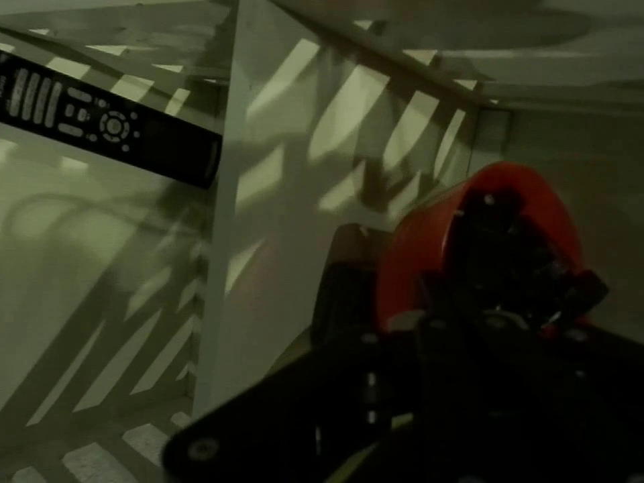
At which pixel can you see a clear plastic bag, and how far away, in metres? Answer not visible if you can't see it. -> not visible
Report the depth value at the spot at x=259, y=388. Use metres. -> approximately 0.10 metres
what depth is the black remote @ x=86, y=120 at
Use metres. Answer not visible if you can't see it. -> approximately 0.43 metres
